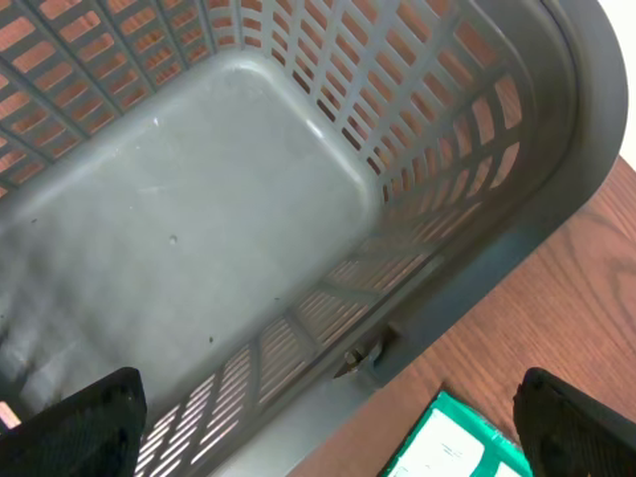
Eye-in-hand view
[INFO] sideways and up-down gripper shift to the grey basket at x=472, y=121 (centimeters; count right and up as positive): (9.7, 1.6)
[INFO] end effector to the grey basket at x=472, y=121 axial (centimeters): 22.4
